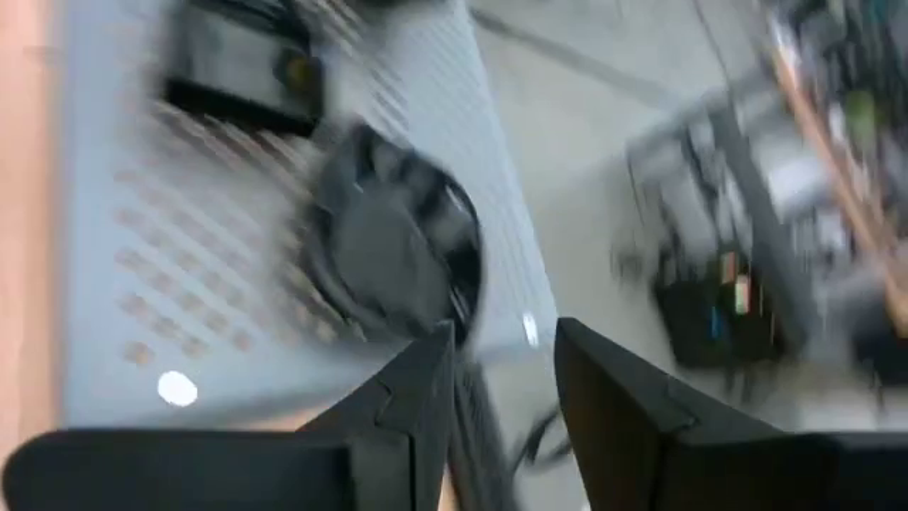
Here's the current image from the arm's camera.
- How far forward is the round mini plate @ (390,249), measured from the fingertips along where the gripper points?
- Estimated 86 mm.
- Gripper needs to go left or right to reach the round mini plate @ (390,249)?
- Easy: left.
